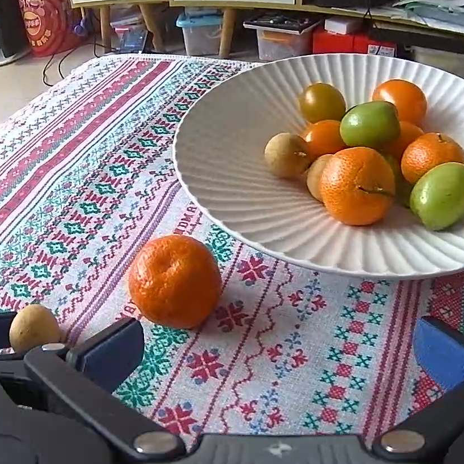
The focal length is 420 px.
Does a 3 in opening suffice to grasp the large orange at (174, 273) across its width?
yes
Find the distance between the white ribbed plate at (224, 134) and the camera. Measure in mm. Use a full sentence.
In camera coordinates, the white ribbed plate at (224, 134) has a depth of 244 mm.
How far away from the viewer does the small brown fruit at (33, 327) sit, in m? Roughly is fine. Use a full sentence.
The depth of the small brown fruit at (33, 327) is 0.16 m.
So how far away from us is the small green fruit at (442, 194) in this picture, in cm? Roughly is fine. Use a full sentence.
In this image, the depth of the small green fruit at (442, 194) is roughly 18 cm.
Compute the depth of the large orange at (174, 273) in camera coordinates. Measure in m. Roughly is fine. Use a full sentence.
Measured from the camera, the large orange at (174, 273) is 0.17 m away.
